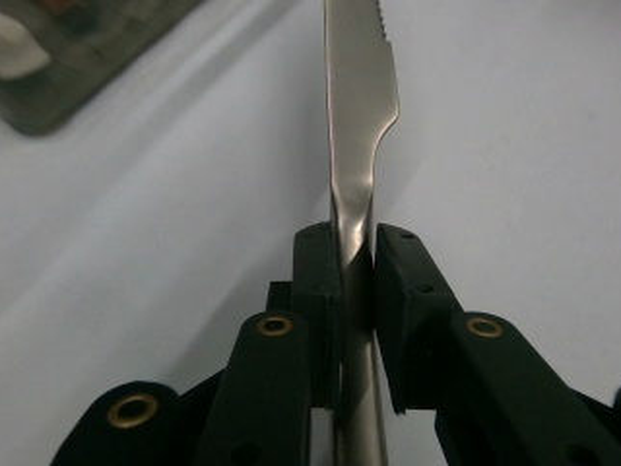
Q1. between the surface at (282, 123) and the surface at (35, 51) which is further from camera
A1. I'd go with the surface at (282, 123).

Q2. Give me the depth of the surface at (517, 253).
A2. Around 135mm.

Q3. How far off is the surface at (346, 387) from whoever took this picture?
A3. Close to 86mm.

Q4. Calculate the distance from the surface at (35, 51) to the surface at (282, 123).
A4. Roughly 76mm.

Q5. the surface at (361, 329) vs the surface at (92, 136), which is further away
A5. That's the surface at (92, 136).

